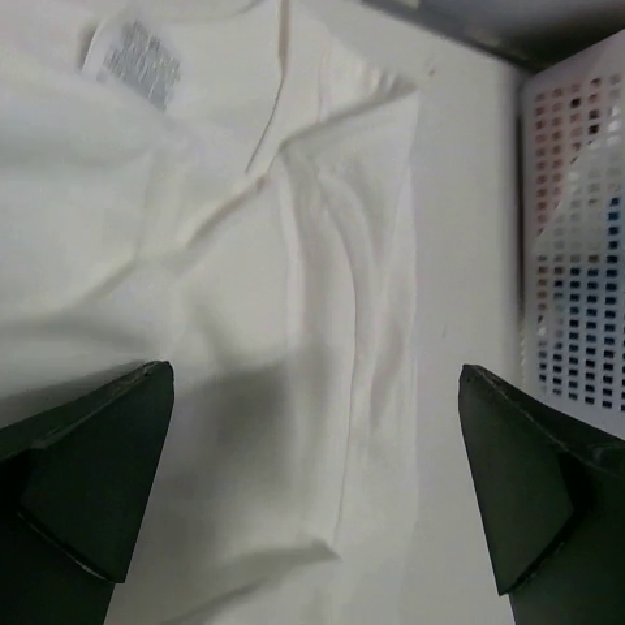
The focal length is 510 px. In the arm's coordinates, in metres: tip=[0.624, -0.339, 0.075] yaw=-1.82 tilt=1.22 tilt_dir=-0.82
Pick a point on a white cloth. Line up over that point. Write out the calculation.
White cloth: at (224, 237)
Going straight down, the gripper lands at: (212, 368)
Gap right in the image ≈ 0.002 m
Gap up in the image ≈ 0.045 m
Image right, in the arm's axes = (cos(yaw), sin(yaw)) = (cos(-1.82), sin(-1.82)) = (-0.247, -0.969)
Image up, in the arm's axes = (-sin(yaw), cos(yaw)) = (0.969, -0.247)
Move = gap right × image right + gap up × image up = 0.002 × (-0.247, -0.969) + 0.045 × (0.969, -0.247) = (0.043, -0.013) m
Target = tip + move = (0.624, -0.339) + (0.043, -0.013) = (0.667, -0.352) m
Length of the move = √(0.043² + (-0.013)²) = 0.045 m
Lined up already (within 0.02 m)? 0.045 ≥ 0.02, so no
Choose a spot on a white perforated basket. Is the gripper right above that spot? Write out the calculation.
White perforated basket: at (591, 111)
Going straight down, the gripper lands at: (212, 368)
Gap right in the image ≈ 0.281 m
Gap up in the image ≈ 0.170 m
Image right, in the arm's axes = (cos(yaw), sin(yaw)) = (cos(-1.82), sin(-1.82)) = (-0.247, -0.969)
Image up, in the arm's axes = (-sin(yaw), cos(yaw)) = (0.969, -0.247)
Move = gap right × image right + gap up × image up = 0.281 × (-0.247, -0.969) + 0.170 × (0.969, -0.247) = (0.095, -0.314) m
Target = tip + move = (0.624, -0.339) + (0.095, -0.314) = (0.719, -0.653) m
Length of the move = √(0.095² + (-0.314)²) = 0.328 m
Lined up (within 0.02 m)? 0.328 ≥ 0.02, so no
